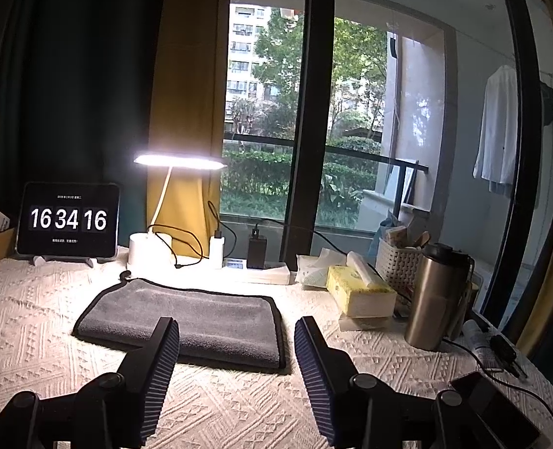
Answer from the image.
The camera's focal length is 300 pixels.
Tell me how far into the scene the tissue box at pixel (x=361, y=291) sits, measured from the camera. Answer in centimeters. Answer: Approx. 47.0 cm
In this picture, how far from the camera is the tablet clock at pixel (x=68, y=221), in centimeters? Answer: Approx. 55.9 cm
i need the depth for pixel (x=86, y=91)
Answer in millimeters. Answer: Approx. 552 mm
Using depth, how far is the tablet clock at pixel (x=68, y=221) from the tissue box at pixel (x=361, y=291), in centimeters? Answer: Approx. 61.8 cm
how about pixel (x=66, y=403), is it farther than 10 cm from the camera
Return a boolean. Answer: False
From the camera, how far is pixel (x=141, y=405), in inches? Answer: Approx. 2.5 in
